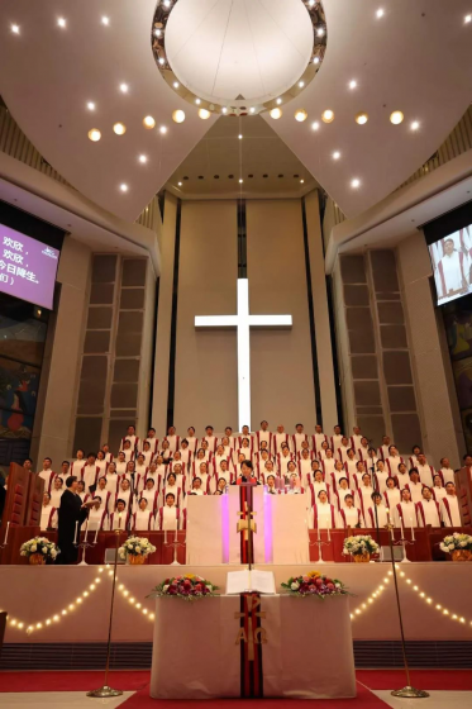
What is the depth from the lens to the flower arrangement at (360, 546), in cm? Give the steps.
Opposite edges: (343, 546), (378, 546)
True size across the line of sight: about 37.0 cm
Size in pixels = 378 - 343 = 35 px
Focal length: about 530 px
Distance from the camera = focal length * true size / size in pixels = 530 * 37.0 / 35 = 560.3 cm
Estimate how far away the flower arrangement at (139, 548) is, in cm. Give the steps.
Opposite edges: (118, 549), (156, 547)
True size across the line of sight: about 39.2 cm
Size in pixels = sqrt((156 - 118)^2 + (549 - 547)^2) = 38 px
Distance from the camera = focal length * true size / size in pixels = 530 * 39.2 / 38 = 546.7 cm
